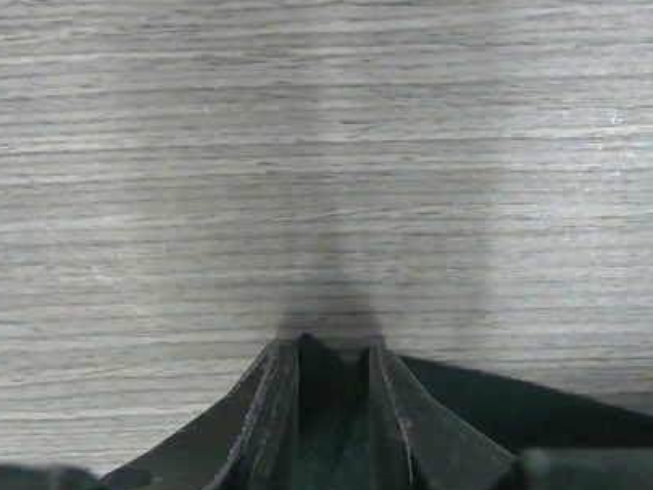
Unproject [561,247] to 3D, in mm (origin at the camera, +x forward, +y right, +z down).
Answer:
(137, 52, 1)

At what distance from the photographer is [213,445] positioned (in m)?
0.084

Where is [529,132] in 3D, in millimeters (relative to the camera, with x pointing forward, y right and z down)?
(128, 41, -23)

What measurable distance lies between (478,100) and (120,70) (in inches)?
2.79

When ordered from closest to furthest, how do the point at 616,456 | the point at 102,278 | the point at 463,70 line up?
1. the point at 616,456
2. the point at 463,70
3. the point at 102,278

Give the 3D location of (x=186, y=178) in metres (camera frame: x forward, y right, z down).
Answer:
(0.135, -0.029, -0.014)

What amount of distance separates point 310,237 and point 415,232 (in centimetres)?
2.3

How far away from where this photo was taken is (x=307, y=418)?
150 mm

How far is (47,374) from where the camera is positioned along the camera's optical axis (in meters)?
0.156

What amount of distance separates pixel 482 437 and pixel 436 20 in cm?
7.7

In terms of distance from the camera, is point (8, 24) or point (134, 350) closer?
point (8, 24)

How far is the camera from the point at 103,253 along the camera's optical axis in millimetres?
143

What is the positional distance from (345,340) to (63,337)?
67mm

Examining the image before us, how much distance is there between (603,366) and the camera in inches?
5.82

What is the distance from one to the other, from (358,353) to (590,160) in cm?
6.7

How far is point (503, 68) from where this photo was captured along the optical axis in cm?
12.4

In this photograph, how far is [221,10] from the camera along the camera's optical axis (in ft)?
0.401

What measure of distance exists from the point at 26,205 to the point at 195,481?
93mm

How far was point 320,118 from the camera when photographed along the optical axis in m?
0.129

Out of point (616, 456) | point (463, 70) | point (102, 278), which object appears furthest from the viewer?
point (102, 278)

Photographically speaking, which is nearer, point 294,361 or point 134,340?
point 294,361

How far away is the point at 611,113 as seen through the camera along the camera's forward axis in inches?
4.96

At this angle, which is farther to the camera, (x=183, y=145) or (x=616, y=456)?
(x=183, y=145)
